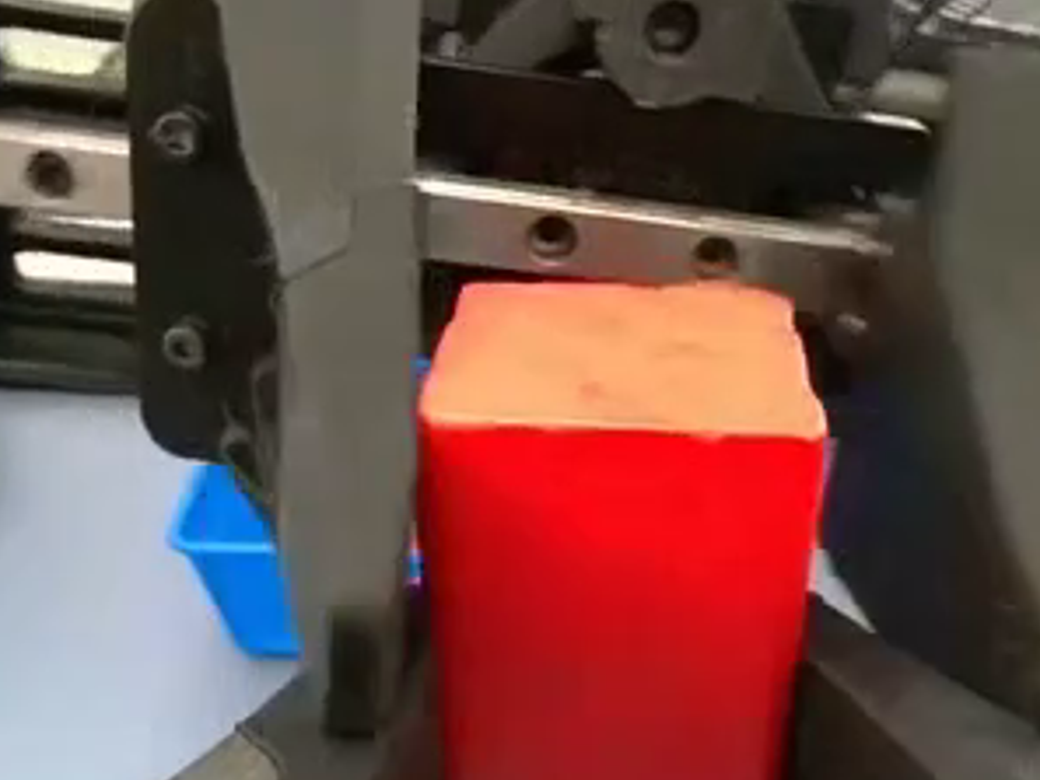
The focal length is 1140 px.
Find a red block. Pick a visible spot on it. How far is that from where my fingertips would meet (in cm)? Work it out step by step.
Where the fingertips would meet: at (601, 660), depth ≈ 11.0 cm
Red block: at (621, 414), depth ≈ 8.1 cm
Ahead = object depth − fingertip depth = 8.1 − 11.0 = -2.9 cm
Right of the fingertips ≈ -0.1 cm
Down from the fingertips ≈ -2.2 cm
Distance = √(ahead² + right² + down²) = √((-2.9)² + (-0.1)² + (-2.2)²) = 3.6 cm
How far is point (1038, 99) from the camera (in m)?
0.106
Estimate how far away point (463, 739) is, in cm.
9.4
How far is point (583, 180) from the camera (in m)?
0.133
